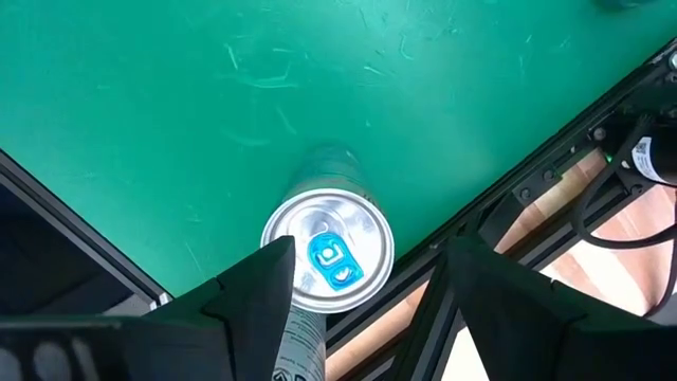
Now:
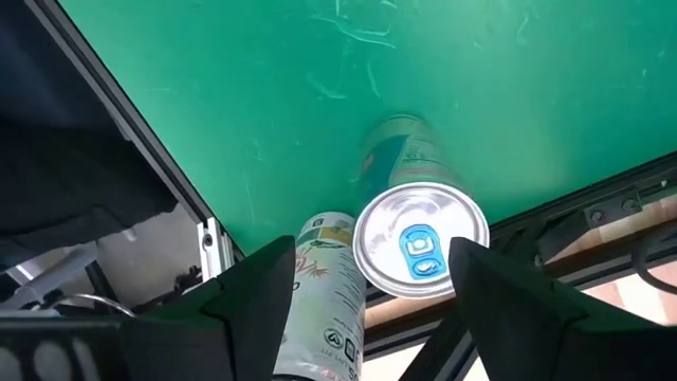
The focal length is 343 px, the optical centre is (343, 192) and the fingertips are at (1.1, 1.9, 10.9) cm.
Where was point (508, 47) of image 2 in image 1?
[397, 64]
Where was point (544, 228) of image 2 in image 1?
[481, 217]
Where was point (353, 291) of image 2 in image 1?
[304, 326]
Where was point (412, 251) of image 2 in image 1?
[323, 262]
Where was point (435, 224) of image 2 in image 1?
[338, 230]
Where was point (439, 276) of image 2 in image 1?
[360, 282]
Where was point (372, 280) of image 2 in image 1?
[295, 303]
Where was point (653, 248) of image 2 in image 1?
[586, 211]
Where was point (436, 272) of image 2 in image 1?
[354, 278]
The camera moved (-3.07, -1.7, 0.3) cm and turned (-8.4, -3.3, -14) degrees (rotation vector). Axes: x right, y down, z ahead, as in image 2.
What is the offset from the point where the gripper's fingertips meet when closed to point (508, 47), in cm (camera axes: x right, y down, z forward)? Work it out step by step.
Same point in image 1: (397, 64)
Lens distortion: small
With the camera's turn undone = (397, 64) rotated by (8.4, 3.3, 14) degrees = (460, 22)
Disparity in x = 460 - 508 = -48 px
Pixels from centre = 460 - 343 = 117 px
Depth = (focal length * move right - pixels from centre * move ahead) / disparity = (343 * (-3.07) - 117 * 0.3) / (-48) = (-1053.01 - 35.1) / (-48) = -1088.11 / (-48) = 22.7 cm
Right of the camera = (x - centre x) * depth / focal length = (508 - 343) * 22.7 / 343 = 10.9 cm
Down from the camera = (y - centre y) * depth / focal length = (47 - 192) * 22.7 / 343 = -9.6 cm
Offset = (right, down, depth) - fingertips = (10.9, -9.6, 22.7) - (1.1, 1.9, 10.9) = (9.8, -11.5, 11.8) cm
Would closing now pinch that exact spot? no
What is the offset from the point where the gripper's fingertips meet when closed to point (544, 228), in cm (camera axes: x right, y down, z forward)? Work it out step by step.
Same point in image 1: (481, 217)
Lens distortion: small
With the camera's turn undone = (481, 217) rotated by (8.4, 3.3, 14) degrees = (499, 203)
Disparity in x = 499 - 544 = -45 px
Pixels from centre = 499 - 343 = 156 px
Depth = (focal length * move right - pixels from centre * move ahead) / disparity = (343 * (-3.07) - 156 * 0.3) / (-45) = (-1053.01 - 46.8) / (-45) = -1099.81 / (-45) = 24.4 cm
Right of the camera = (x - centre x) * depth / focal length = (544 - 343) * 24.4 / 343 = 14.3 cm
Down from the camera = (y - centre y) * depth / focal length = (228 - 192) * 24.4 / 343 = 2.6 cm
Offset = (right, down, depth) - fingertips = (14.3, 2.6, 24.4) - (1.1, 1.9, 10.9) = (13.2, 0.7, 13.5) cm
Would closing now pinch that exact spot? no
